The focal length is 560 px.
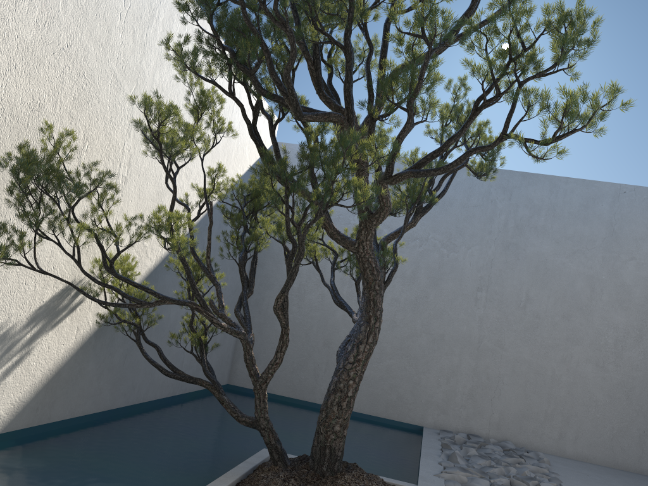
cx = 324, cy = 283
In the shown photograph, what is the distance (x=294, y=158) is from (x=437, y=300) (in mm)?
2219

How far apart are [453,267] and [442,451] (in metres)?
1.99

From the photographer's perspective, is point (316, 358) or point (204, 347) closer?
point (204, 347)

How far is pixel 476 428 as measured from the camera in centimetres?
560

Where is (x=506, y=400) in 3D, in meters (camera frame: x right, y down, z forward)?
(1.82, 1.17, 5.58)

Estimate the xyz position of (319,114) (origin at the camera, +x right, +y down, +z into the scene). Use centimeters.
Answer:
(-2, -77, 253)

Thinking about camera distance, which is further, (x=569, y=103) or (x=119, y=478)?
(x=119, y=478)

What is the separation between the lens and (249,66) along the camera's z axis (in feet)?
8.00

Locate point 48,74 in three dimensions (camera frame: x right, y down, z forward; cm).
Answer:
(-138, -105, 281)

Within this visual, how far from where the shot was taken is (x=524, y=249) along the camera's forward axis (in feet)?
18.6

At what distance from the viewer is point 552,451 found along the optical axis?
5449 mm

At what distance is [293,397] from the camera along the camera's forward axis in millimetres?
5982

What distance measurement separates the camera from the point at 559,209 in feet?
18.6

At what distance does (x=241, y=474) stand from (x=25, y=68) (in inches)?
90.3

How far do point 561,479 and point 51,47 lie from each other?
450cm

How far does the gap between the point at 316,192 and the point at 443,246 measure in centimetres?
374

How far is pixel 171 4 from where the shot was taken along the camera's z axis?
378cm

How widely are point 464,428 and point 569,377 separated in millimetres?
1140

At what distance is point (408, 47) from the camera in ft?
7.18

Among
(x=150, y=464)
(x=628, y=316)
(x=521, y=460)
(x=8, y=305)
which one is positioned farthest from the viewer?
(x=628, y=316)

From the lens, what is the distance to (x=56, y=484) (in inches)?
98.0

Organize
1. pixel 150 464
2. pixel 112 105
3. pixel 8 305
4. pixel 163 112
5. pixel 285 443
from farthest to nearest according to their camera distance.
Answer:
pixel 285 443
pixel 112 105
pixel 150 464
pixel 8 305
pixel 163 112

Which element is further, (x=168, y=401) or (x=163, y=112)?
(x=168, y=401)
